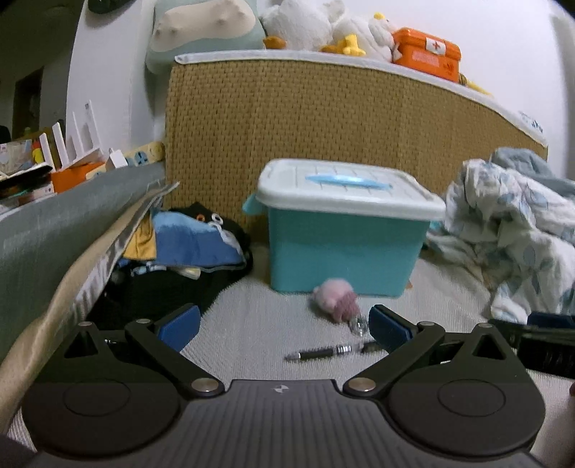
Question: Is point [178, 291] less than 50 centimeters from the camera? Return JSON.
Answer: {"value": true}

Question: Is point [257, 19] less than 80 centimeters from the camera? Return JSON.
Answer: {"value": true}

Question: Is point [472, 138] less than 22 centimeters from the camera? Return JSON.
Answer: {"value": false}

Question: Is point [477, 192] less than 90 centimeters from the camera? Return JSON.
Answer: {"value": true}

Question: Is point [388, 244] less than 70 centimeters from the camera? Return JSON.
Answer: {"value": true}

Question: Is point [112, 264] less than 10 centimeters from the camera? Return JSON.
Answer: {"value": false}

